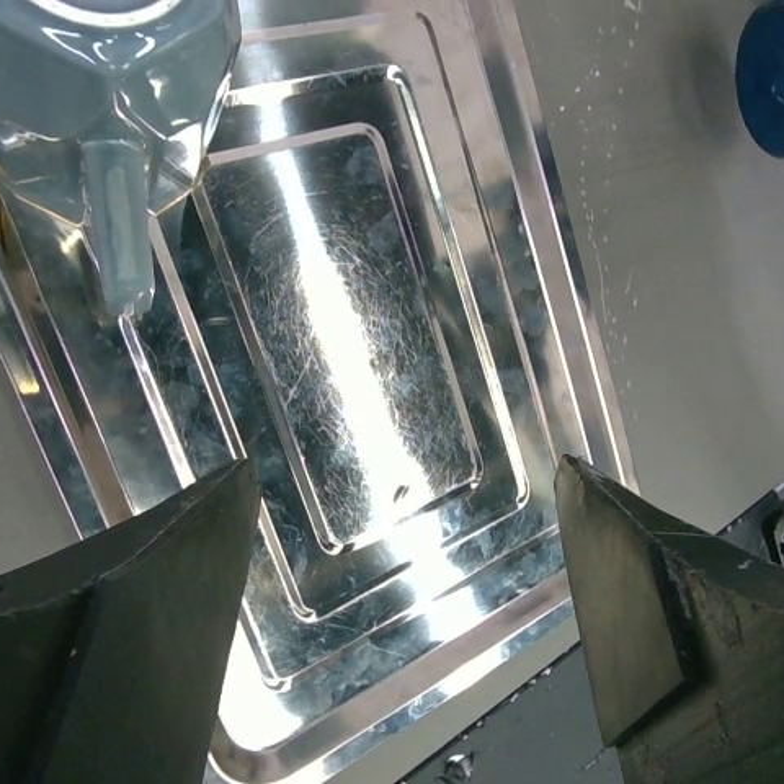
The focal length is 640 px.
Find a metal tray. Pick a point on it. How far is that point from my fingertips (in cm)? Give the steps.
Where the fingertips would meet: at (404, 475), depth ≈ 14.9 cm
Metal tray: at (368, 322), depth ≈ 28.9 cm
Ahead = object depth - fingertip depth = 28.9 - 14.9 = 14.0 cm
Right of the fingertips ≈ -1.5 cm
Down from the fingertips ≈ -5.1 cm
Total distance = √(ahead² + right² + down²) = √(14.0² + (-1.5)² + (-5.1)²) = 15.0 cm
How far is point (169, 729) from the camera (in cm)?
9.6
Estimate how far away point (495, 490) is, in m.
0.322
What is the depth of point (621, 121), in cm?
35.1
